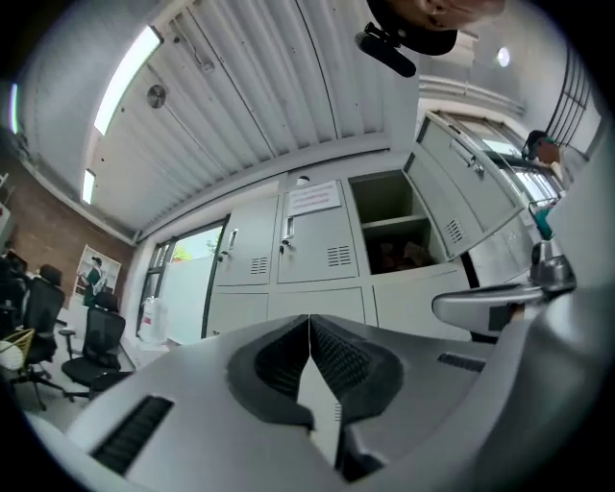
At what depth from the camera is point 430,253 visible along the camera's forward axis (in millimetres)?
451

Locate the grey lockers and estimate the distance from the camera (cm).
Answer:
(317, 240), 48.5 cm

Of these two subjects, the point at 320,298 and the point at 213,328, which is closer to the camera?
the point at 320,298

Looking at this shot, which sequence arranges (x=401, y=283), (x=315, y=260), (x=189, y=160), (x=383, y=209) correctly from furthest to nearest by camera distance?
(x=189, y=160) > (x=383, y=209) > (x=315, y=260) > (x=401, y=283)

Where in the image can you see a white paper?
[312,197]

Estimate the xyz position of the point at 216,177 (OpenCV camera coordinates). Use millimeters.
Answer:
(-1214, -907, 1643)

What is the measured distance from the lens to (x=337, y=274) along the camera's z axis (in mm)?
414

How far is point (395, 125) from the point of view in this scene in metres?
0.940

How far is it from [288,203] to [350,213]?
268 mm

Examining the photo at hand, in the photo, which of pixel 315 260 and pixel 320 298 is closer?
pixel 320 298

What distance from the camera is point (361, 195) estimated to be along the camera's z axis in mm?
641

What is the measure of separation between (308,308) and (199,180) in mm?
2235

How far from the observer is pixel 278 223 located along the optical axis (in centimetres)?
57.4

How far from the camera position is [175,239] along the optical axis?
7.653 feet

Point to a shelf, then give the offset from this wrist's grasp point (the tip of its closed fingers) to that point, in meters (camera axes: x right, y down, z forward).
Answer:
(391, 223), offset (0.302, -0.134, 0.380)

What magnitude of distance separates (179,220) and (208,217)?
657 millimetres

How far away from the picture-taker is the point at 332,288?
1.314ft

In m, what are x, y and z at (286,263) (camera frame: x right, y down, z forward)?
(-0.071, 0.063, 0.482)

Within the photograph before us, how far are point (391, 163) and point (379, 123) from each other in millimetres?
481

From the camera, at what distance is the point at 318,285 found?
417mm
